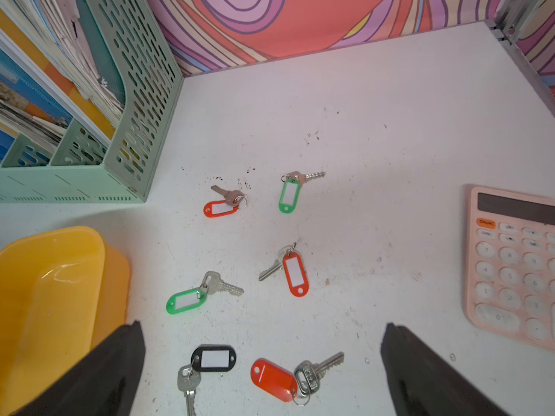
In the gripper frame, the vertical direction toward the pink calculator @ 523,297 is down.
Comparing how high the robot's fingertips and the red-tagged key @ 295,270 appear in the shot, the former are lower.
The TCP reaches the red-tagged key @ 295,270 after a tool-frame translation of 3.1 cm right, 11.7 cm down and 16.9 cm forward.
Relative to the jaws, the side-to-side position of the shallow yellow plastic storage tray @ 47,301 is 29.4 cm left.
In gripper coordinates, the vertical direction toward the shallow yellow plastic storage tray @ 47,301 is down.
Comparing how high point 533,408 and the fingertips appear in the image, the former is lower.
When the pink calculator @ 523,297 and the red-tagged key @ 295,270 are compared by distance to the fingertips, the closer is the red-tagged key.
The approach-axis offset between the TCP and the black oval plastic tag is 10.9 cm.
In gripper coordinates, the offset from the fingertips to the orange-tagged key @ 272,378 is 0.5 cm right, 18.1 cm down and 9.1 cm forward.
